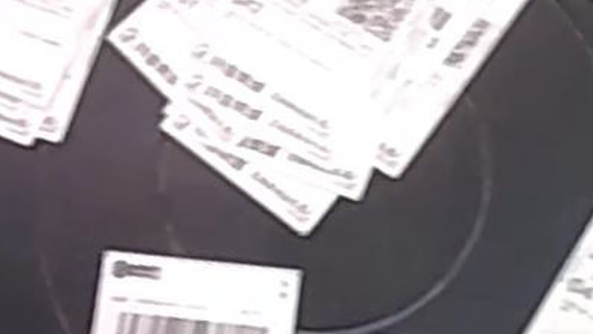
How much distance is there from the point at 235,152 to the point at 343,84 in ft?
0.168

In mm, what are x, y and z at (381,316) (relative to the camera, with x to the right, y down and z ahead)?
(32, 56, 413)

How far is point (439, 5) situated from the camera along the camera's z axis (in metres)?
0.446

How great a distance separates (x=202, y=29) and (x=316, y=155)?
0.246 ft

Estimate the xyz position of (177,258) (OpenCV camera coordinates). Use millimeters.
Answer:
(-47, 36, 432)

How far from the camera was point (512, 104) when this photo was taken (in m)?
0.431

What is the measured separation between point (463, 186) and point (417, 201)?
0.019 m

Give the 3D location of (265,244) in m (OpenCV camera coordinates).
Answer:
(-0.012, 0.030, 0.428)

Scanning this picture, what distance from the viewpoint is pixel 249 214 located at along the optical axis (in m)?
0.431

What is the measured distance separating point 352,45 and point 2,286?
0.560ft

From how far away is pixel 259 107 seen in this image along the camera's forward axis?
1.456 ft

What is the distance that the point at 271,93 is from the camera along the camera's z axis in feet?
1.461

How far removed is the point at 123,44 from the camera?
0.461 metres

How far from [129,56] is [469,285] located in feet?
0.555

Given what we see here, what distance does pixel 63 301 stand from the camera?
432 millimetres

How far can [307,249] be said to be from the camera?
42.4cm

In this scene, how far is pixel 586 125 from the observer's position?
0.425 meters

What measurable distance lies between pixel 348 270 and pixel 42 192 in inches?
5.11
